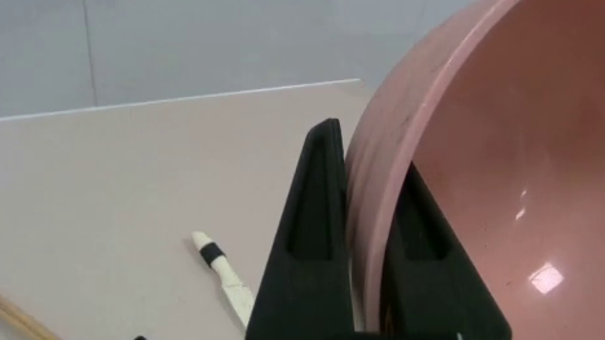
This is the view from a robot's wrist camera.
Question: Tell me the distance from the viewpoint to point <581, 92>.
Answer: 148mm

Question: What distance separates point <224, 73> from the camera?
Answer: 877mm

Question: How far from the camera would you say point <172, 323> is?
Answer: 433mm

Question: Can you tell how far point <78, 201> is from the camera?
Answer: 552mm

